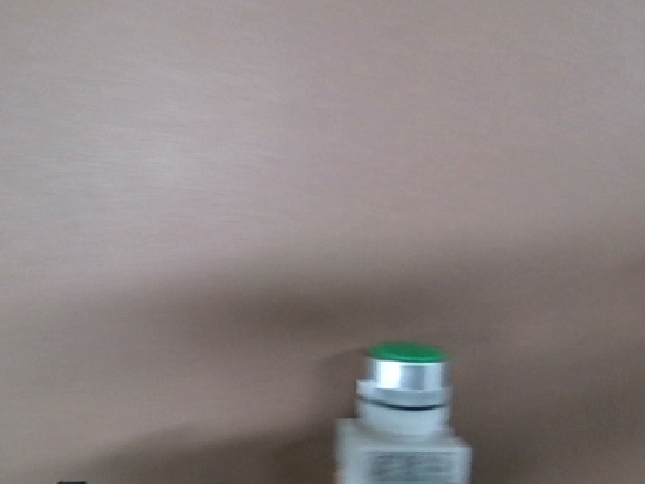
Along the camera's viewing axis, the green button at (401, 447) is 18.9 cm out.
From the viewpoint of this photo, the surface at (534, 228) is 22.1 cm away.
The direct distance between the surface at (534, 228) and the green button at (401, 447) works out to 9.3 cm.
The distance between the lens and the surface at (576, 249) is 22.3 cm.
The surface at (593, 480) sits 22.8 cm from the camera.
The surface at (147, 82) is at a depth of 20.0 cm.
